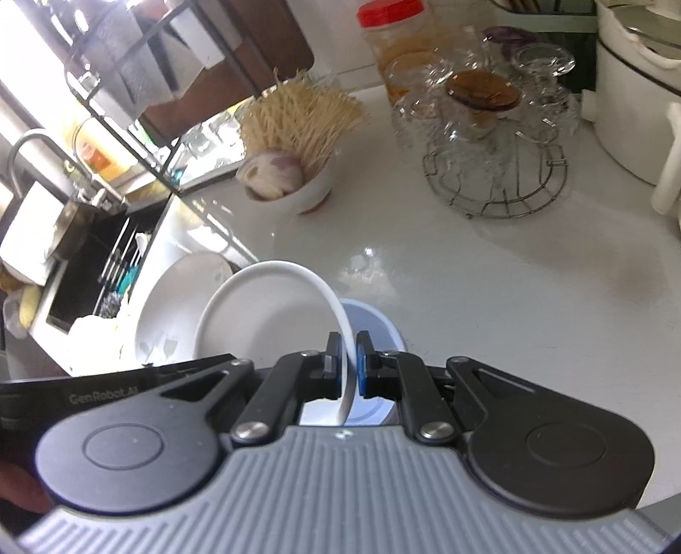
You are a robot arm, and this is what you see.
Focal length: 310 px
Which is closer: pixel <447, 183>, pixel <521, 79>? pixel <521, 79>
Which is closer: pixel <534, 310>, pixel <97, 330>? pixel <534, 310>
Which is closer: pixel <508, 212>, pixel <116, 177>? pixel <508, 212>
Work out how far pixel <195, 171> is from the camera's viewpoint. 56.2cm
Distance, pixel <447, 183> to pixel <521, 79>? 14.1cm
